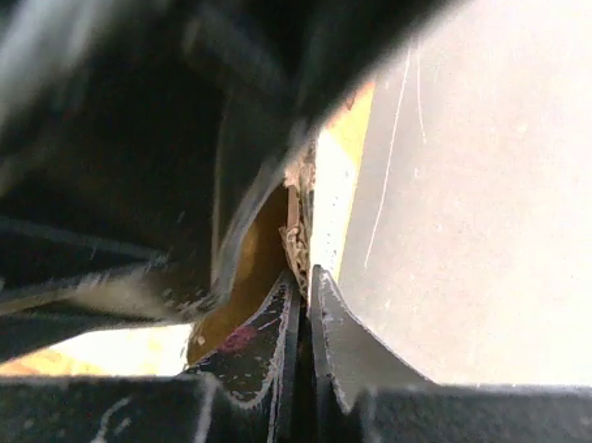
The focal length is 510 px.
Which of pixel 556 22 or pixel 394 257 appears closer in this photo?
pixel 394 257

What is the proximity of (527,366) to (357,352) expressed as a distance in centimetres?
21.4

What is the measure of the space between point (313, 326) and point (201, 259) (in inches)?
1.14

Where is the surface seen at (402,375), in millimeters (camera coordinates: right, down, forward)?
(16, 23, 77)

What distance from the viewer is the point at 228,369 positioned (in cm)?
8.0

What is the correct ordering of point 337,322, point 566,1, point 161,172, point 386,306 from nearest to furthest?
point 161,172 → point 337,322 → point 386,306 → point 566,1

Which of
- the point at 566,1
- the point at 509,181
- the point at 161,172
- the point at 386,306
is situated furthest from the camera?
the point at 566,1

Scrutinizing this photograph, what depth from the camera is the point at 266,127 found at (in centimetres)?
4.8

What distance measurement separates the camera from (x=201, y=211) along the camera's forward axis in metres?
0.070

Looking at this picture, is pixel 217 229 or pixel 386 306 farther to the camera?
pixel 386 306

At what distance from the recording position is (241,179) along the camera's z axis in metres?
0.060

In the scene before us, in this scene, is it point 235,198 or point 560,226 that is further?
point 560,226

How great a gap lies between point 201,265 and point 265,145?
1.56 inches

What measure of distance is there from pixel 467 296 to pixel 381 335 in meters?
0.051

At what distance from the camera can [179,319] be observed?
0.352 feet

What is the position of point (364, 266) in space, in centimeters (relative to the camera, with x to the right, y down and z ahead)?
(3.4, 2.2, 24.9)

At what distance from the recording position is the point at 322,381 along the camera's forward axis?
0.075m

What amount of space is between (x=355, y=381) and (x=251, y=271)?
0.061 metres

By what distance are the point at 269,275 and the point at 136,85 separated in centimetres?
9.4

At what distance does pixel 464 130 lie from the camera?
269mm

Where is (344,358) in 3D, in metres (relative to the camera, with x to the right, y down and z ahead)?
(0.008, 0.023, 0.085)

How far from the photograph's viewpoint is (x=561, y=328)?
0.269 m

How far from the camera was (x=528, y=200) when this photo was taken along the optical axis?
27.3 cm
